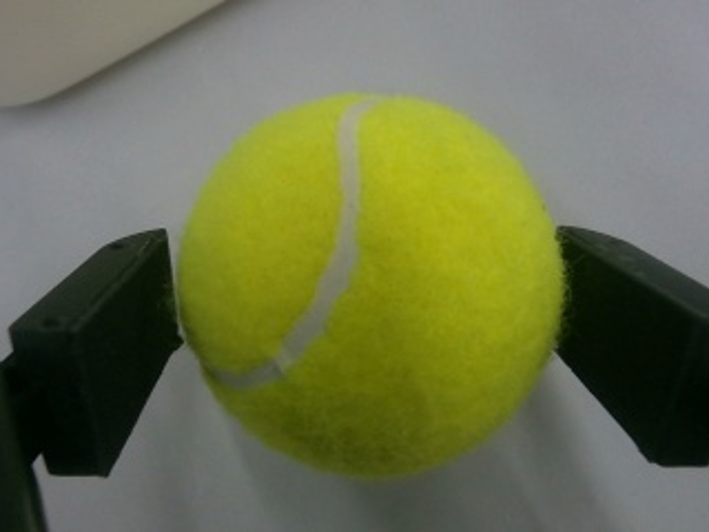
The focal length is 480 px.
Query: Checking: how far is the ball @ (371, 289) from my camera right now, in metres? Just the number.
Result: 0.069
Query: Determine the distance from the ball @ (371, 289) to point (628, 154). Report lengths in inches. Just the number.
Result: 3.9
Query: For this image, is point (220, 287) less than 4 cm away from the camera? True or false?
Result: False
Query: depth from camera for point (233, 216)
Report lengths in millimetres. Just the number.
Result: 76
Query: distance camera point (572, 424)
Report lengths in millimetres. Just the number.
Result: 117
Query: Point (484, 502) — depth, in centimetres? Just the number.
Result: 11.3
